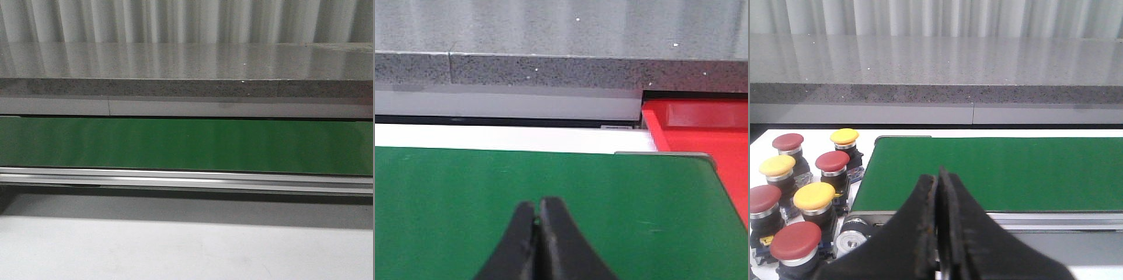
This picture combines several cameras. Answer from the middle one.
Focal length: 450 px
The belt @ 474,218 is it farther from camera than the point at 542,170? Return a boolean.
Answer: false
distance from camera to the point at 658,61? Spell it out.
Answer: fifty centimetres
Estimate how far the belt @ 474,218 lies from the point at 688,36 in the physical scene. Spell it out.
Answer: thirty-nine centimetres
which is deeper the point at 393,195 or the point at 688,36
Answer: the point at 688,36
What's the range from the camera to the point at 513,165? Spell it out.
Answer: thirty-four centimetres
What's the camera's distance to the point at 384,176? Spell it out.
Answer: thirty-three centimetres
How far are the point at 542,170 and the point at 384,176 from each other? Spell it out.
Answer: twelve centimetres
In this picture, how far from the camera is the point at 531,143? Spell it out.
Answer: fifty-two centimetres
